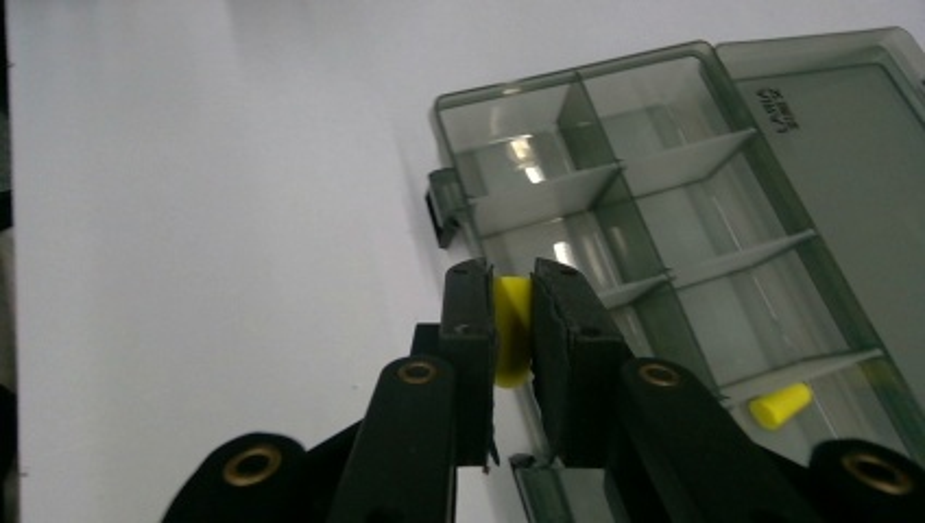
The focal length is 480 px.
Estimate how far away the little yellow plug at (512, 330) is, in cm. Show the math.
Actual size ≈ 2.0 cm
Edges: (512, 277), (512, 386)
Size in the image = 386 − 277 = 109 px
Distance from the camera = focal length × actual size ÷ size in the image = 480 × 2.0 ÷ 109 = 8.8 cm
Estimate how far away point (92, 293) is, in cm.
20.9
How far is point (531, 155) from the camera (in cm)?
23.4
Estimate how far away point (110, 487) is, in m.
0.185
